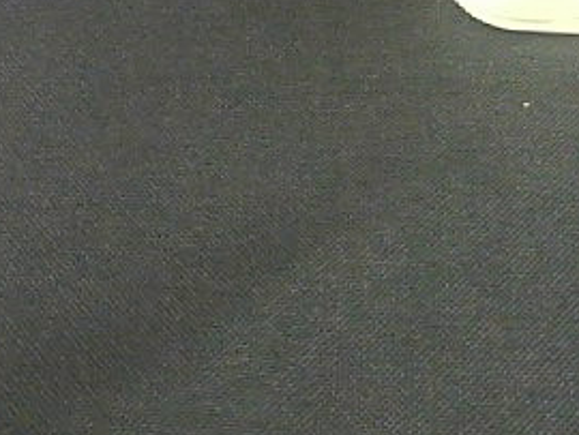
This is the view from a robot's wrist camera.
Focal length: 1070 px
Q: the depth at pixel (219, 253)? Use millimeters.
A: 370 millimeters.
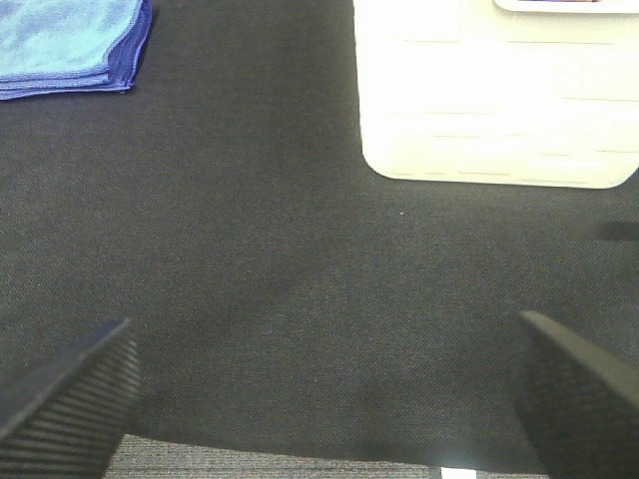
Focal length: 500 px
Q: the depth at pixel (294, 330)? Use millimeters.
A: 344 millimeters.
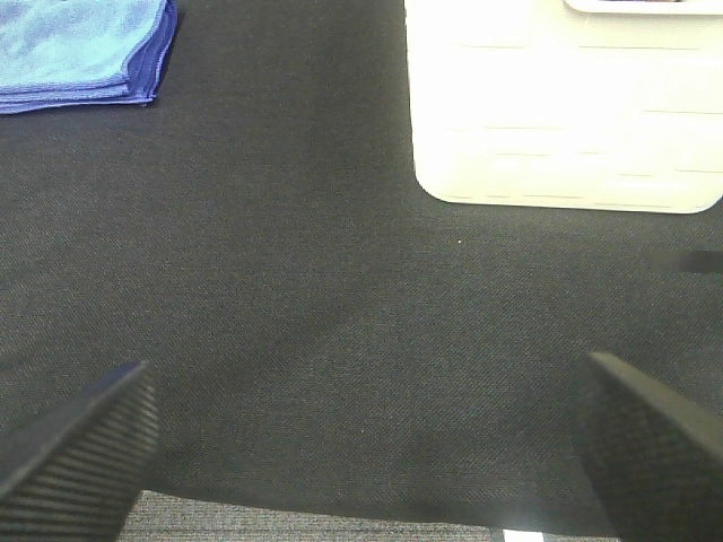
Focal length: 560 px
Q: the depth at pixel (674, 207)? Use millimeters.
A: 388 millimeters.
